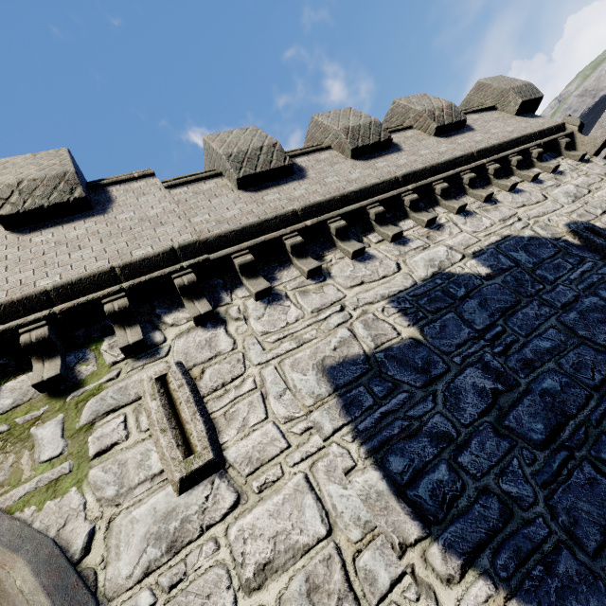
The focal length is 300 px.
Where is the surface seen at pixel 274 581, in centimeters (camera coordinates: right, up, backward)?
(-26, -249, -271)

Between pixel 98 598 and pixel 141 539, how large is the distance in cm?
46

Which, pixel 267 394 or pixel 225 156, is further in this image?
pixel 225 156

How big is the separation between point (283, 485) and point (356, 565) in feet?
3.12

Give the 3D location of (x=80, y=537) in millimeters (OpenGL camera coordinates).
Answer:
(-2111, -2228, -2881)

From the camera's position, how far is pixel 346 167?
718cm

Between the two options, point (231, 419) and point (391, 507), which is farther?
point (231, 419)

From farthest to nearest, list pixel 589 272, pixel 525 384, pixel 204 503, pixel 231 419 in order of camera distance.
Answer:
pixel 589 272
pixel 525 384
pixel 231 419
pixel 204 503

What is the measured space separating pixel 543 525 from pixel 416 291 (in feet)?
10.8

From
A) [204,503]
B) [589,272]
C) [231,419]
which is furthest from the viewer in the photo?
[589,272]

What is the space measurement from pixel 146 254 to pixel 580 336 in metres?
6.85

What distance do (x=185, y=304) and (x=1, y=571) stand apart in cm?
317

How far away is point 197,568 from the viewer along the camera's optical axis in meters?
2.75

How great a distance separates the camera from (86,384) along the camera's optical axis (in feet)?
12.8

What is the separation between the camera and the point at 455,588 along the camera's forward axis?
8.96 feet

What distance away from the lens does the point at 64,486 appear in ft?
10.3

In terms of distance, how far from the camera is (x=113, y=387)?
12.7 feet

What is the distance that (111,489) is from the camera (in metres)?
3.15

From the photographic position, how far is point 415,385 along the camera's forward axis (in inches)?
159

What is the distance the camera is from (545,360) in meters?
4.35

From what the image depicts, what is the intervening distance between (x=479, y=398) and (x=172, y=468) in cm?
378

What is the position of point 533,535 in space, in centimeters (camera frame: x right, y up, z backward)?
(228, -230, -300)
